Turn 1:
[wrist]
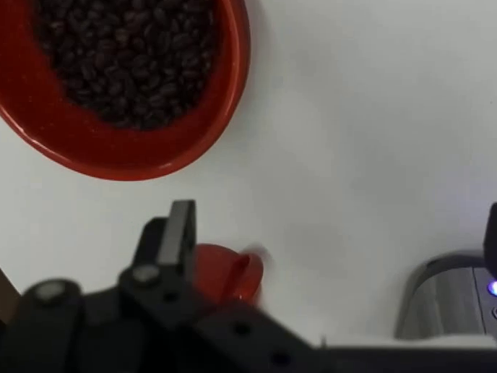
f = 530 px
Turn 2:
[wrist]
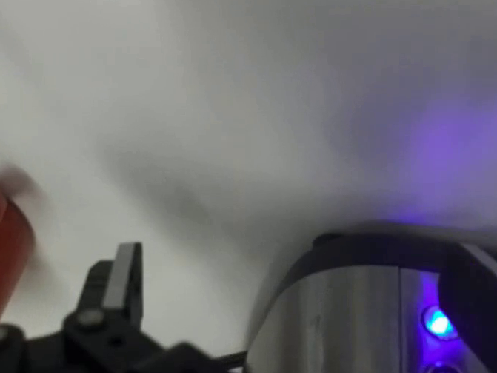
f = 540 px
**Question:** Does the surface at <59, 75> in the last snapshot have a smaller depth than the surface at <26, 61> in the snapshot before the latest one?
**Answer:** yes

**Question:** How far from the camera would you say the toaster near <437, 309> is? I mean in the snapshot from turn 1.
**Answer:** 0.333 m

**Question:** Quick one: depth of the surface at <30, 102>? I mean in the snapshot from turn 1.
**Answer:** 0.332 m

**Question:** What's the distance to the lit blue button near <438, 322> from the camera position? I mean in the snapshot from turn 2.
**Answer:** 0.154 m

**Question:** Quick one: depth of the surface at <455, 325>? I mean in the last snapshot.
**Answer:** 0.158 m

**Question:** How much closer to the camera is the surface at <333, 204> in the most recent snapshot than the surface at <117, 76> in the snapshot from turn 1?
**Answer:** 0.127 m

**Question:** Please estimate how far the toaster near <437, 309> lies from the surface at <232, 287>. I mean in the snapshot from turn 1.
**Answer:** 0.137 m

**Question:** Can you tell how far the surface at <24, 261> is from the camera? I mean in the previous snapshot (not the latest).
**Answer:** 0.485 m

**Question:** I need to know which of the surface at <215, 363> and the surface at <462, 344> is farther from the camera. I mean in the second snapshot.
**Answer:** the surface at <462, 344>

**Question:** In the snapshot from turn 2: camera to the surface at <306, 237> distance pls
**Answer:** 0.210 m

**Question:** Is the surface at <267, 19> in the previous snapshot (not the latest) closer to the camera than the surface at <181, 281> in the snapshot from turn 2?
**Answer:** no

